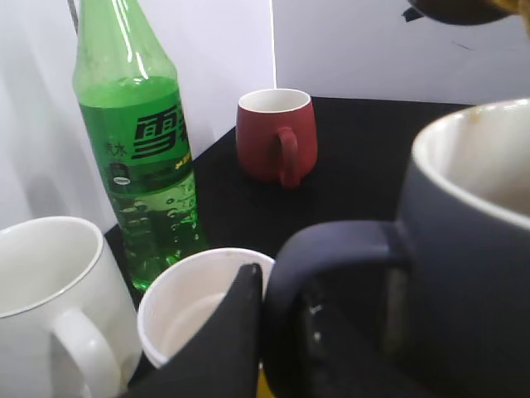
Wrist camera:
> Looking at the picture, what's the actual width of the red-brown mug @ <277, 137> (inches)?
Approx. 3.5in.
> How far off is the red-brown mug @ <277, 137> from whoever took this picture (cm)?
Approx. 41.0cm.
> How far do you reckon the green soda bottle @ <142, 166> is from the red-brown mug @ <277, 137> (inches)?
Approx. 7.3in.
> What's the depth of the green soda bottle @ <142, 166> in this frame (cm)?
Approx. 25.1cm.
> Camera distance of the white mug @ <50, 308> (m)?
Approx. 0.193m.
